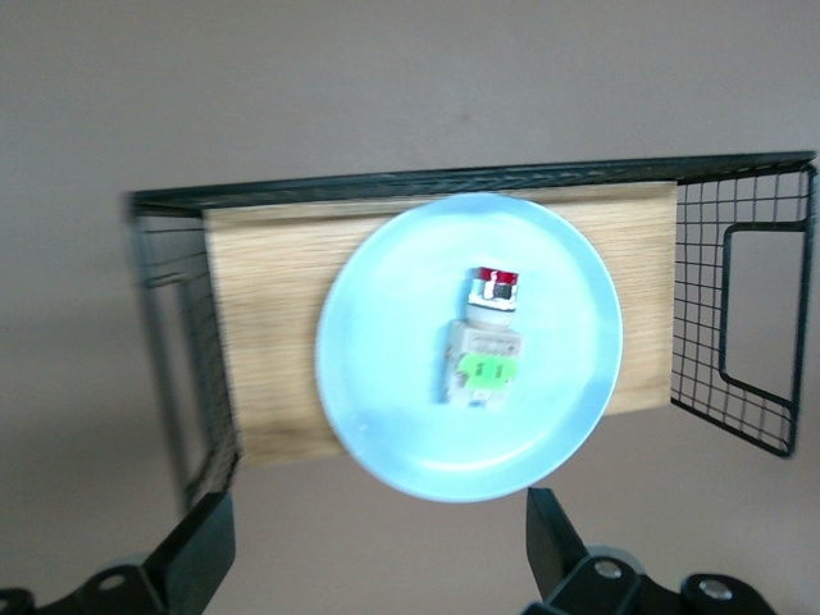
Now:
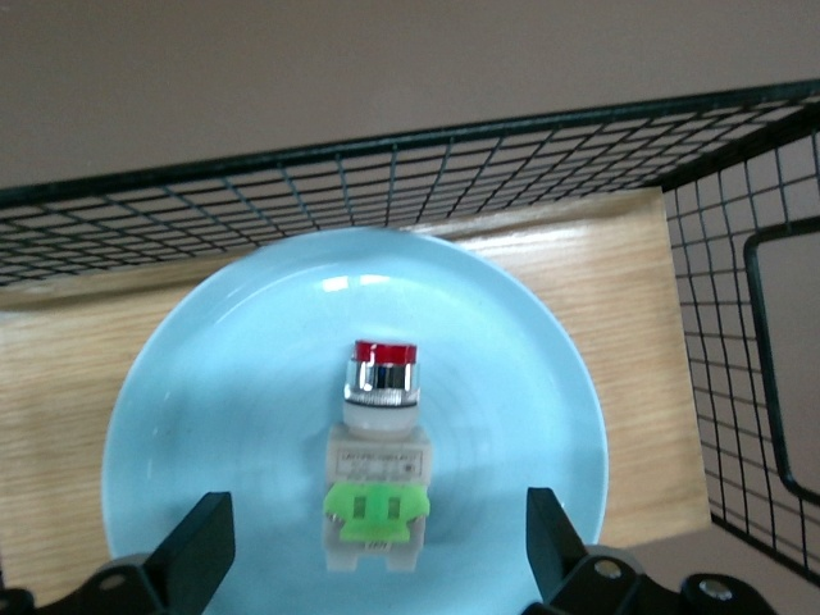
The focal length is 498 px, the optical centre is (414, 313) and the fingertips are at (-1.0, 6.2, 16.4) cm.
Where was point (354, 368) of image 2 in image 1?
[478, 284]
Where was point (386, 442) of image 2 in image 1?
[498, 331]
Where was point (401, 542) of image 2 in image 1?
[498, 393]
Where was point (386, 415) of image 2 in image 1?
[497, 315]
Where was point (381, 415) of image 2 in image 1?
[494, 315]
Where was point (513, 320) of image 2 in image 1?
[574, 262]
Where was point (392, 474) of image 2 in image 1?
[501, 351]
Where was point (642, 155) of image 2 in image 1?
[672, 171]
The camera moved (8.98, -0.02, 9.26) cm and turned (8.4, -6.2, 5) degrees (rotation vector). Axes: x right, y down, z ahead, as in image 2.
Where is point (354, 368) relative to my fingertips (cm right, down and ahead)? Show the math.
In image 1: (478, 284)
Lens distortion: small
Without the rotation = (478, 284) rotated by (-8.4, 6.2, -5) degrees = (534, 349)
Parallax in x = 534 − 354 = 180 px
Pixels from centre = 534 − 414 = 120 px
Depth = (focal length × move right − pixels from centre × move ahead) / parallax = (498 × 8.98 − 120 × 9.26) / 180 = (4472.04 − 1111.2) / 180 = 3360.84 / 180 = 18.7 cm
Right of the camera = (x − centre x) × depth / focal length = (354 − 414) × 18.7 / 498 = -2.3 cm
Down from the camera = (y − centre y) × depth / focal length = (368 − 313) × 18.7 / 498 = 2.1 cm
Offset = (right, down, depth) − fingertips = (-2.3, 2.1, 18.7) − (-1.0, 6.2, 16.4) = (-1.3, -4.1, 2.3) cm
If I closed now, would that point be between the fingertips? no
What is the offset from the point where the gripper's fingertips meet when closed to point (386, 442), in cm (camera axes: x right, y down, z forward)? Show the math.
In image 1: (498, 331)
Lens distortion: small
Without the rotation = (498, 331) rotated by (-8.4, 6.2, -5) degrees = (561, 396)
Parallax in x = 561 − 386 = 175 px
Pixels from centre = 561 − 414 = 147 px
Depth = (focal length × move right − pixels from centre × move ahead) / parallax = (498 × 8.98 − 147 × 9.26) / 175 = (4472.04 − 1361.22) / 175 = 3110.82 / 175 = 17.8 cm
Right of the camera = (x − centre x) × depth / focal length = (386 − 414) × 17.8 / 498 = -1.0 cm
Down from the camera = (y − centre y) × depth / focal length = (442 − 313) × 17.8 / 498 = 4.6 cm
Offset = (right, down, depth) − fingertips = (-1.0, 4.6, 17.8) − (-1.0, 6.2, 16.4) = (0.0, -1.6, 1.4) cm
If I closed now, would that point be between the fingertips? no
